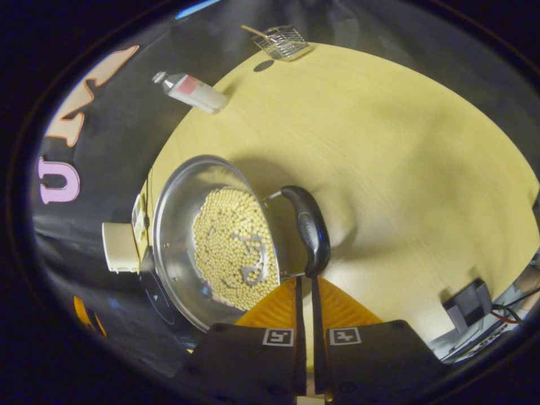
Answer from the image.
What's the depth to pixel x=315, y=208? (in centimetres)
12.9 centimetres
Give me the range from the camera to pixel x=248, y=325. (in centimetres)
7.5 centimetres
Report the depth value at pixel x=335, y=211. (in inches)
7.0 inches
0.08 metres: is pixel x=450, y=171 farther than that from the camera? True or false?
True
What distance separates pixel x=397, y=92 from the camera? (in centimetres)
14.5 centimetres
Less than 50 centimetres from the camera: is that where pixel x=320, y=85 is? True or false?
True
